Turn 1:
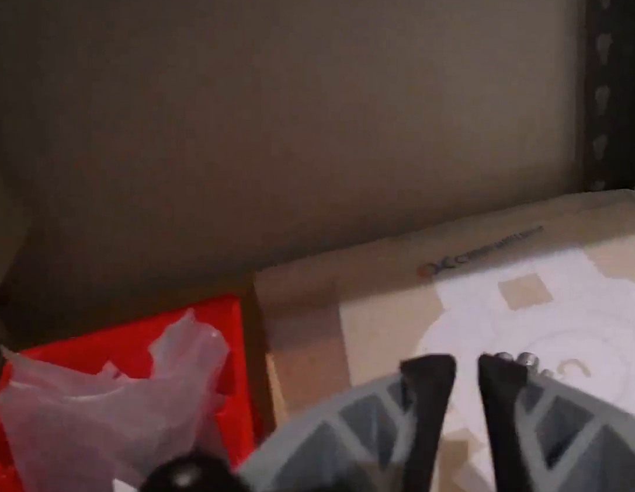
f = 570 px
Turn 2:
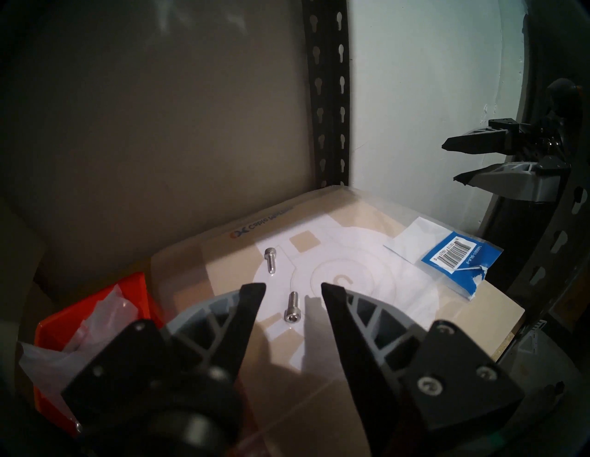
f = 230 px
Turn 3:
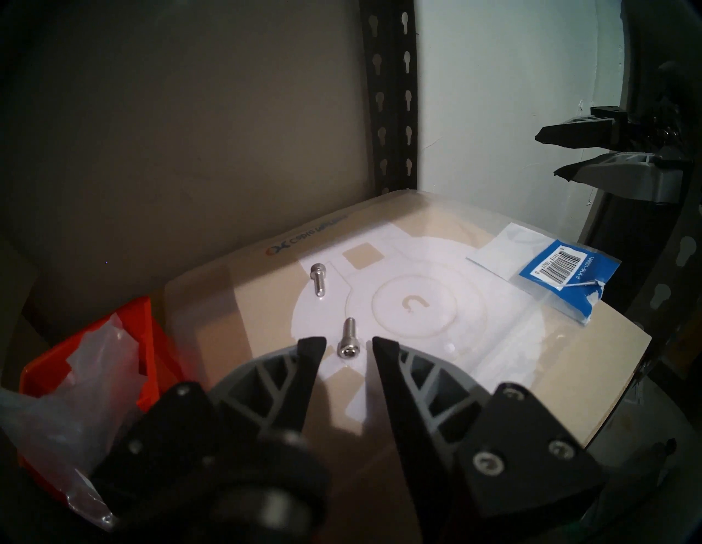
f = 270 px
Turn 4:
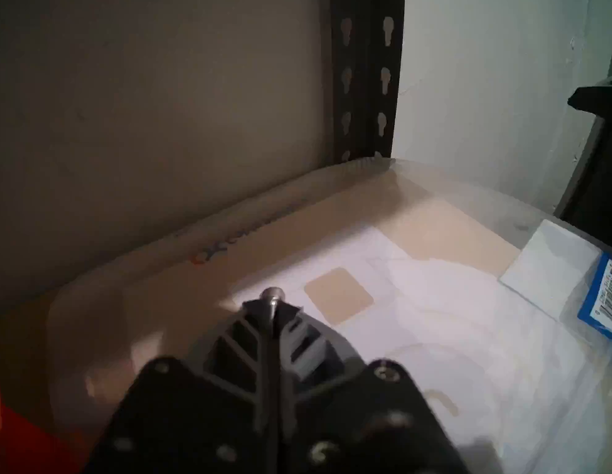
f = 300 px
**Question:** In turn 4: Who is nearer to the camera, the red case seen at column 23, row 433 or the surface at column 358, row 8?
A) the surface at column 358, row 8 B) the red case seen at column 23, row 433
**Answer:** B

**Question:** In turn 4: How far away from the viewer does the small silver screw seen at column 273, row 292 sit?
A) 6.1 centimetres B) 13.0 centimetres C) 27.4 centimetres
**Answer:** B

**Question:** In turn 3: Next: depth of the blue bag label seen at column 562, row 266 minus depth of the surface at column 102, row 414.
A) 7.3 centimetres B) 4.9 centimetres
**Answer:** A

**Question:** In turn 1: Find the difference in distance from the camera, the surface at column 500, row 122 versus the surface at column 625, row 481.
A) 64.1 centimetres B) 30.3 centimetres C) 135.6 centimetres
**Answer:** B

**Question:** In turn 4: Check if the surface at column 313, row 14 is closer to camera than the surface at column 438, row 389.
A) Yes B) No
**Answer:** B

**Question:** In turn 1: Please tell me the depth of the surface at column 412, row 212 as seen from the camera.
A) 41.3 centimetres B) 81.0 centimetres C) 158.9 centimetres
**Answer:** A

